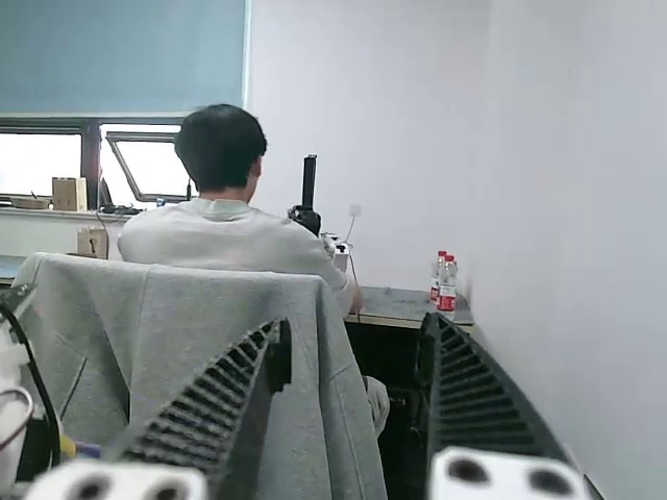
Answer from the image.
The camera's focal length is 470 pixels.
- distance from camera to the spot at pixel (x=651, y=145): 804 mm.
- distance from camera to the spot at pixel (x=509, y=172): 1475 mm.
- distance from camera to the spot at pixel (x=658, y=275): 760 mm.
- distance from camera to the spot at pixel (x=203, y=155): 906 mm.
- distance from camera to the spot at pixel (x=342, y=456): 711 mm.
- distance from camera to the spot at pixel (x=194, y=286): 697 mm.
